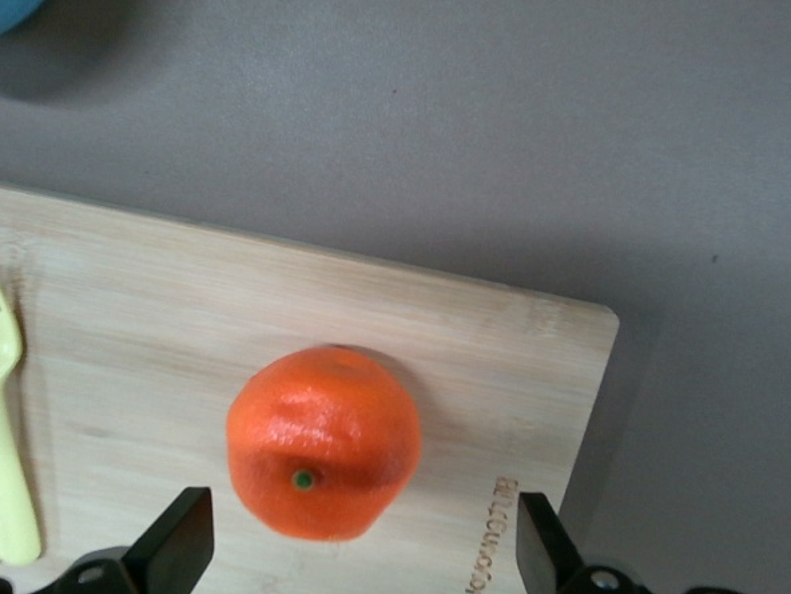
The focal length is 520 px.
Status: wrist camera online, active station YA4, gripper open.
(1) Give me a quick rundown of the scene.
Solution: A shiny orange fruit sits on a light wooden board, between two black gripper fingers. A pale yellow-green utensil is partly visible at the left, and a bit of something blue shows in the top left corner. The surface underneath is plain grey.
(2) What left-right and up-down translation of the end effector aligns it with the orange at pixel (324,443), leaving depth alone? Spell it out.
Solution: Sixteen millimetres left; nineteen millimetres up.
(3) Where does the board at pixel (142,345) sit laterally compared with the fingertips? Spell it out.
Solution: One hundred six millimetres left.
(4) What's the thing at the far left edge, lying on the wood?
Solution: A pale yellow-green utensil, partly cut off.
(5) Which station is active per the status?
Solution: YA4
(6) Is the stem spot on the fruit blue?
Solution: No, it's green.
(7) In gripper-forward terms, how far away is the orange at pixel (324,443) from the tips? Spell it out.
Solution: Eighteen millimetres.
